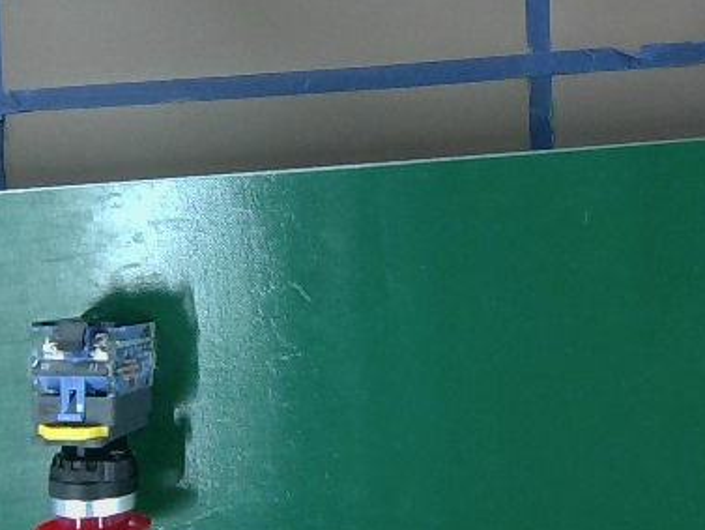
From where this photo was taken, how far away is the spot at pixel x=32, y=345? -> Estimated at 33.1 cm.
Which one's nearer, the spot at pixel x=414, y=315 or the spot at pixel x=193, y=38? -> The spot at pixel x=414, y=315, I think.
the depth at the spot at pixel x=88, y=418? -> I'd estimate 30.8 cm.
In three-dimensional space, how far apart are the spot at pixel x=193, y=38 and the spot at pixel x=105, y=323? -> My estimate is 14.0 cm.
